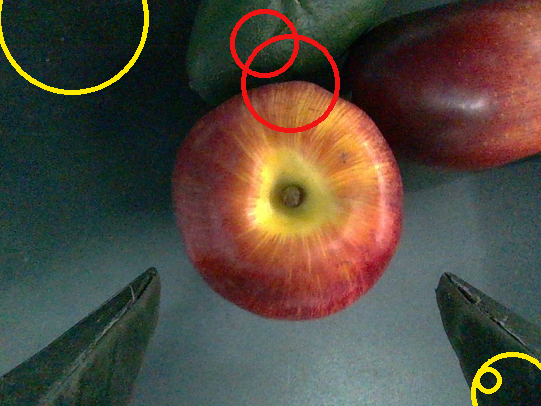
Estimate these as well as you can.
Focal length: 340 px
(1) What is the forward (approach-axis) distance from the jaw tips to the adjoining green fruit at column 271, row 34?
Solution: Roughly 0.054 m.
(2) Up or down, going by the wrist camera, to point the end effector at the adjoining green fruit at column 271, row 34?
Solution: Up.
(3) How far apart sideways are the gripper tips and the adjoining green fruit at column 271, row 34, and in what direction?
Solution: Left by 0.008 m.
